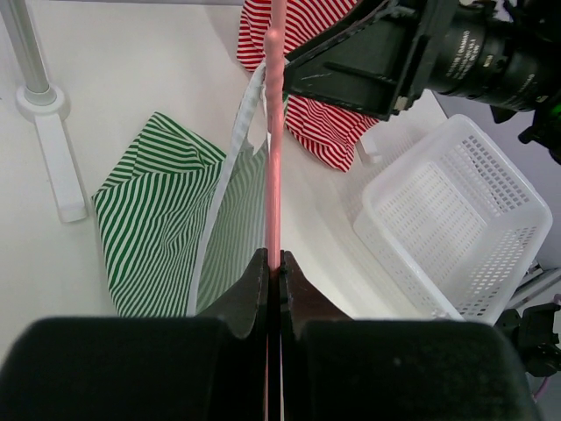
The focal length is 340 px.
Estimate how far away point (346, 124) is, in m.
0.62
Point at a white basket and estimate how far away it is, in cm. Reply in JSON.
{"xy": [452, 219], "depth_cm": 66.9}
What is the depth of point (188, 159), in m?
0.51
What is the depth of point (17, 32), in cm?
36.2
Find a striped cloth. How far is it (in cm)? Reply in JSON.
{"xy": [330, 131], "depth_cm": 59.5}
